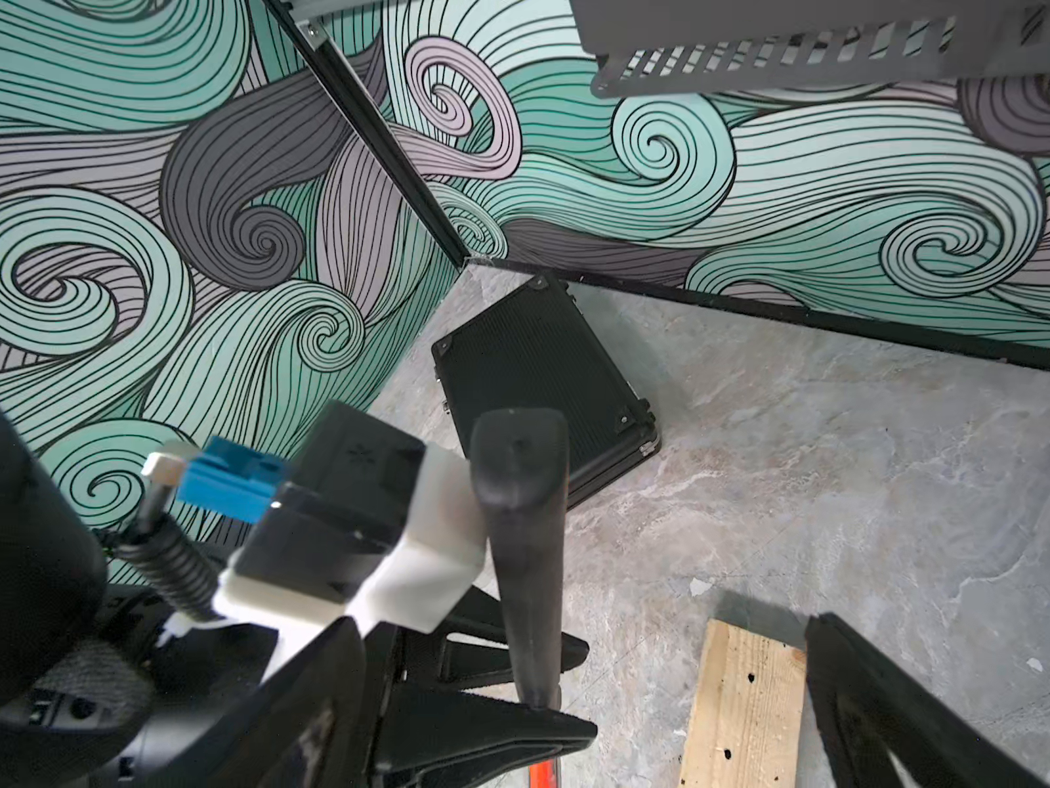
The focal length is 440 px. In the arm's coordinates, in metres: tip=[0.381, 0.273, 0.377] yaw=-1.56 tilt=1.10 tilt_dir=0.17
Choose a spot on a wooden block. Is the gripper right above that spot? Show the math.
Wooden block: at (750, 691)
Where the gripper would land: (703, 699)
Gap right in the image ≈ 0.037 m
Gap up in the image ≈ 0.006 m
Image right, in the arm's axes = (cos(yaw), sin(yaw)) = (cos(-1.56), sin(-1.56)) = (0.011, -1.000)
Image up, in the arm's axes = (-sin(yaw), cos(yaw)) = (1.000, 0.011)
Move = gap right × image right + gap up × image up = 0.037 × (0.011, -1.000) + 0.006 × (1.000, 0.011) = (0.006, -0.037) m
Goal = tip + move = (0.381, 0.273) + (0.006, -0.037) = (0.387, 0.236) m
Length of the move = √(0.006² + (-0.037)²) = 0.037 m
Lined up (within 0.02 m)? 0.037 ≥ 0.02, so no
